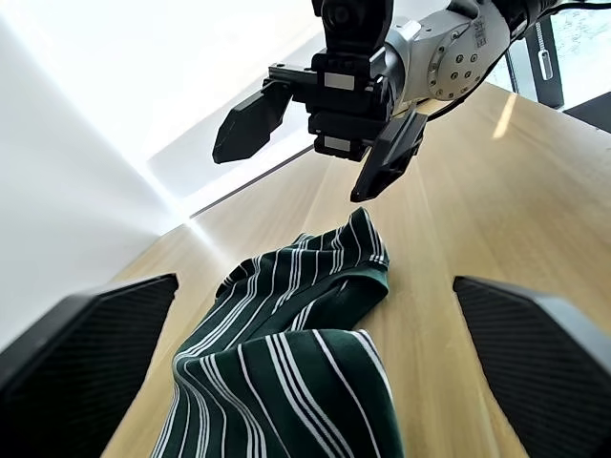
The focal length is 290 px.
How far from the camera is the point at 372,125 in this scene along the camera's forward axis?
0.19 meters

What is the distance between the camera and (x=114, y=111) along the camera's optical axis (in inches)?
32.06

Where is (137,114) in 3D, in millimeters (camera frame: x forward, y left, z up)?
(820, 488, 384)

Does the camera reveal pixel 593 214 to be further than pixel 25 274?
No

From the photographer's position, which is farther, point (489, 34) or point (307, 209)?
point (307, 209)

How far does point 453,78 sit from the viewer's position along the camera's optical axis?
0.831 feet

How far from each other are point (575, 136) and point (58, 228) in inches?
37.18

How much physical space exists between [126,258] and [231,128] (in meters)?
0.79

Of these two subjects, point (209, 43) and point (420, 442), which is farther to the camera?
point (209, 43)

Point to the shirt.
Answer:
[285, 363]

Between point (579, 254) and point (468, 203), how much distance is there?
0.314ft

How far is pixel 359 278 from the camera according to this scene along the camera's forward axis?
211 millimetres

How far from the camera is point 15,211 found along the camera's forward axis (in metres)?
0.63

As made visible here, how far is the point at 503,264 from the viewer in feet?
0.57

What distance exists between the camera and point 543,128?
10.35 inches

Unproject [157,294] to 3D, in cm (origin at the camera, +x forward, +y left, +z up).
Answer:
(8.3, 4.4, -1.3)

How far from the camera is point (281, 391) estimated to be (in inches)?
4.70

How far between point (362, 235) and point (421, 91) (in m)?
0.14
